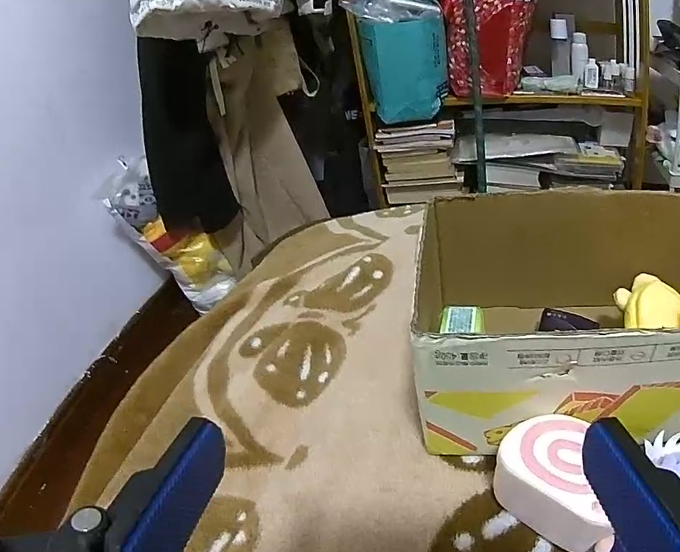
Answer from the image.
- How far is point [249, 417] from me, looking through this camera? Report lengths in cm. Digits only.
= 35.0
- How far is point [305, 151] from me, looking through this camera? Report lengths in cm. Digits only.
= 112.6
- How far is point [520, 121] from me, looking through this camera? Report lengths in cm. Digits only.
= 102.4
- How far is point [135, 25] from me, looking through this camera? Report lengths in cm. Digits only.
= 61.4
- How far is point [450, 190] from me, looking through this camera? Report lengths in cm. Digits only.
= 110.8
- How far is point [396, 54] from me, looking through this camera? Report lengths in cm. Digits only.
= 90.5
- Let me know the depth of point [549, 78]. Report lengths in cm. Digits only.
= 94.3
